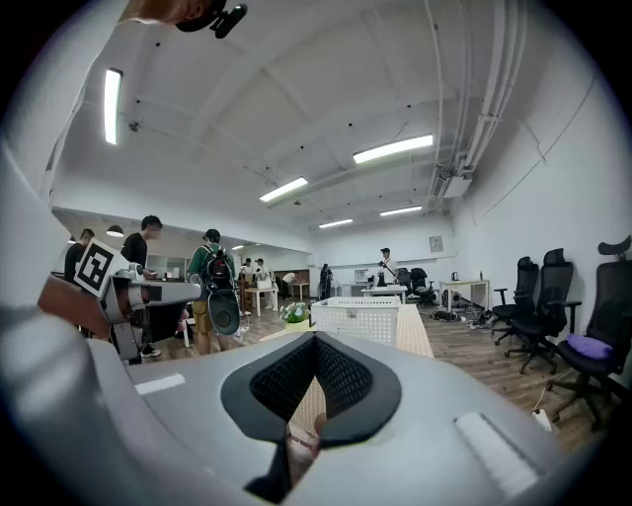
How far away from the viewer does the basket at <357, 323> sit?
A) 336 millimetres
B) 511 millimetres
B) 511 millimetres

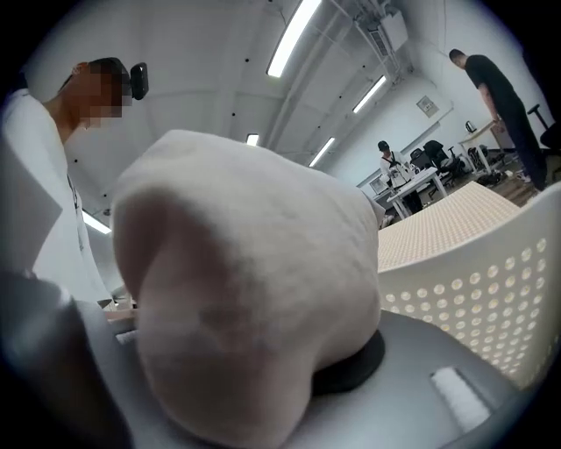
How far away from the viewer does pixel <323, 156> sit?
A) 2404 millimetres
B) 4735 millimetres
B) 4735 millimetres

